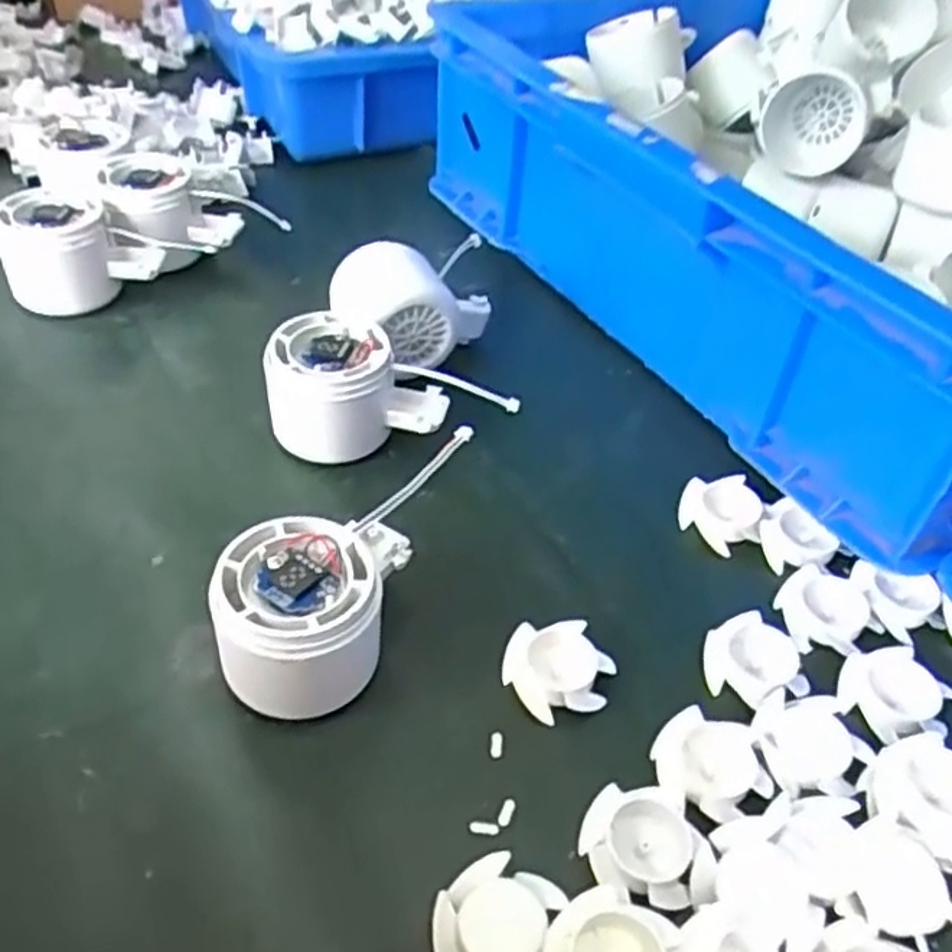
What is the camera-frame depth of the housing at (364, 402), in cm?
42.6
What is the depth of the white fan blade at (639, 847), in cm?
29.1
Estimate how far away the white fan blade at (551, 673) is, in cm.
34.1
